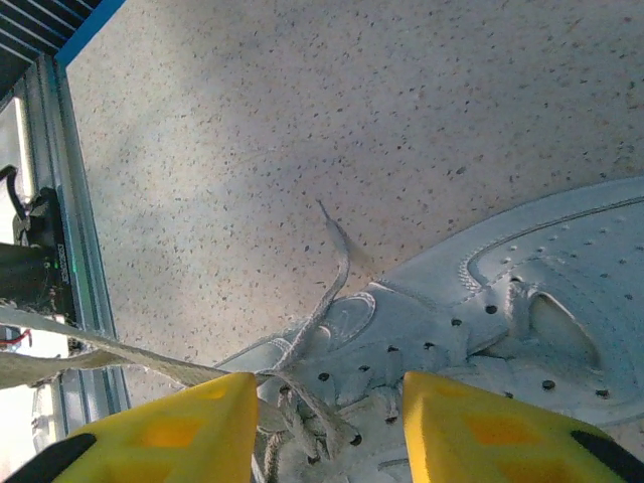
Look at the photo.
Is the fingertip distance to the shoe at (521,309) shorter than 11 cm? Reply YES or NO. YES
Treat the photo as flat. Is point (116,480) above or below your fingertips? below
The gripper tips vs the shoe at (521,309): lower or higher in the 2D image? lower
